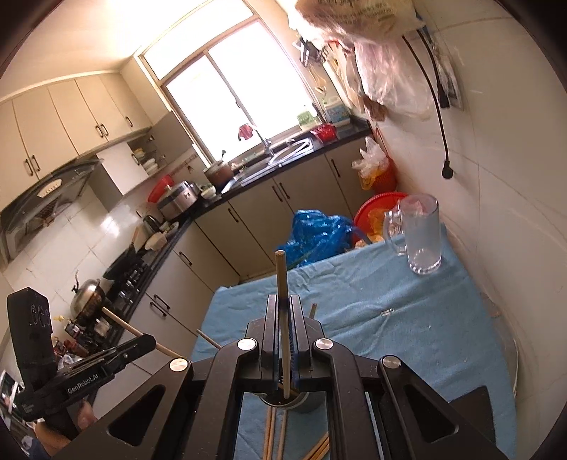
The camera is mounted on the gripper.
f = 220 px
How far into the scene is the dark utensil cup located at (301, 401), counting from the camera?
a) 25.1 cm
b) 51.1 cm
a)
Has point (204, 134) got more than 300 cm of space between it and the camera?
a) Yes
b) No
b)
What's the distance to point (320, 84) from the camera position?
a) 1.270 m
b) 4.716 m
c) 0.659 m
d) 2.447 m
a)
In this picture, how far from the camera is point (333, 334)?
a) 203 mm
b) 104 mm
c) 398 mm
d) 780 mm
c)
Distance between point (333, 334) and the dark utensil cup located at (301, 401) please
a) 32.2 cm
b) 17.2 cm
b)
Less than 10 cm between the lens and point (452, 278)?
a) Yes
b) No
b)
